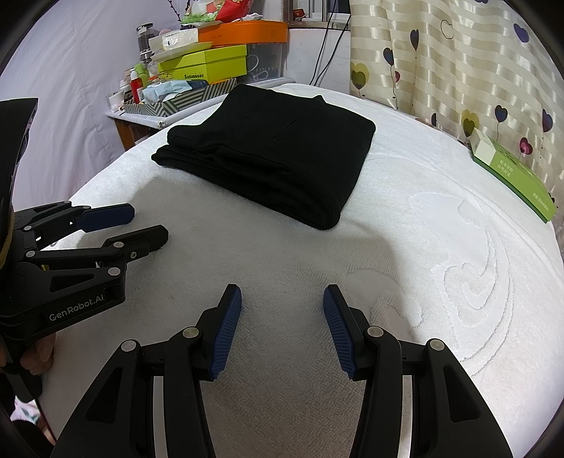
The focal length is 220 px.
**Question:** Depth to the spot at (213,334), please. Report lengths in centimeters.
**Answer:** 7.5 centimeters.

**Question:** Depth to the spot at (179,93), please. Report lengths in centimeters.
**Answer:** 36.5 centimeters.

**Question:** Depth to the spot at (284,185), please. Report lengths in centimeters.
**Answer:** 14.6 centimeters.

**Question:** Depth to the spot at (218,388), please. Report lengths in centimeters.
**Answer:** 9.0 centimeters.

